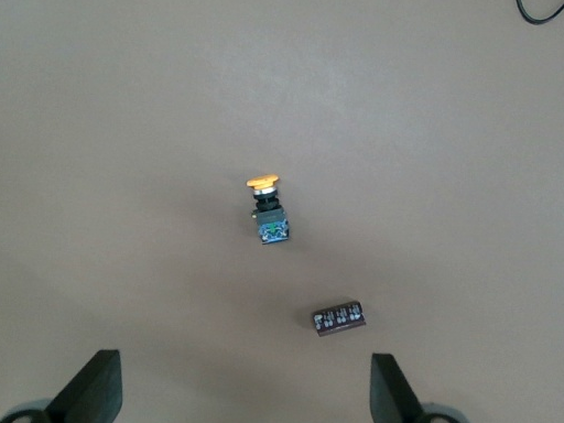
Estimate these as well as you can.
### Where in the image can you see an orange-yellow capped button? Write NOT_FOUND for anything that's not in the picture.
[267, 208]

### What's the distance from my viewpoint to the small black block in m? No need to be exact. Write NOT_FOUND for anything that's not in the picture.
about 0.54 metres

